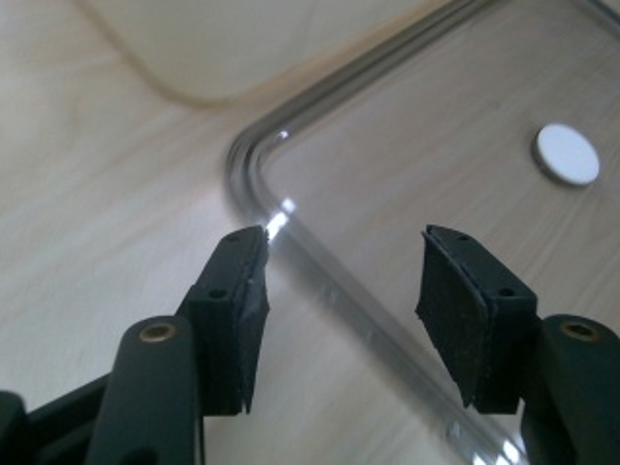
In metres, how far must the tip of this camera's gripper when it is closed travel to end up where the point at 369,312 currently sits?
0.05

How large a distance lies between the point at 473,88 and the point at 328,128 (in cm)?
9.4

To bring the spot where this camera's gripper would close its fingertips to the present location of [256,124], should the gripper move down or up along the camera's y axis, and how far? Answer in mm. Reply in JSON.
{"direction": "up", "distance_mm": 53}

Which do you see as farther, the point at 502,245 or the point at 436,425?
the point at 502,245

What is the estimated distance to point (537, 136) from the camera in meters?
0.21

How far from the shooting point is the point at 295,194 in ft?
0.55

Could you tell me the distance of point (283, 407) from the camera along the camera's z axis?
0.13 m

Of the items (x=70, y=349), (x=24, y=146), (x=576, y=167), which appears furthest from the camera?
(x=576, y=167)

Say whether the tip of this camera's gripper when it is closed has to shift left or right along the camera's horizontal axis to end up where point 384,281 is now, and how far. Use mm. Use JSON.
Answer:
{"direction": "right", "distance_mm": 21}

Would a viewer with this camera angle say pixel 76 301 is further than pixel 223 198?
No

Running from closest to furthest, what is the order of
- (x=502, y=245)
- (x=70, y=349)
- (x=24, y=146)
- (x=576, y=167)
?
(x=70, y=349) < (x=24, y=146) < (x=502, y=245) < (x=576, y=167)

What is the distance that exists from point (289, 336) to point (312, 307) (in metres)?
0.01

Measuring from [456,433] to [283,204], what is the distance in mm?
103

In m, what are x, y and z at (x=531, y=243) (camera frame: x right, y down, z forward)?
(0.100, 0.005, 0.190)

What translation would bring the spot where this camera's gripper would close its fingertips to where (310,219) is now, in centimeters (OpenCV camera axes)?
(-0.8, -1.2, 5.1)

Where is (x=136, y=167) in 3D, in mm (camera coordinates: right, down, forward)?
(-64, -24, 155)

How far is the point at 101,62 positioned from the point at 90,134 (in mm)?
36

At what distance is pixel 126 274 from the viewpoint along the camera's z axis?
13.8cm

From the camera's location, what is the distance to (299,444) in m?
0.13

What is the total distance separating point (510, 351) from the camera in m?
0.07

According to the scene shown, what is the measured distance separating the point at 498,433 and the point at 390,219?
0.09 meters

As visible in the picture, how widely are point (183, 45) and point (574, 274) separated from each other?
190mm

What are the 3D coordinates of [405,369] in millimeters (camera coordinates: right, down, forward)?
(34, 49, 150)

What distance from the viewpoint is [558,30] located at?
276 millimetres

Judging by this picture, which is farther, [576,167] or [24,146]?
[576,167]

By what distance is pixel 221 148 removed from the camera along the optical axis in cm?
16.8

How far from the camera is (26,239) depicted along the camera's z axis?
134 millimetres
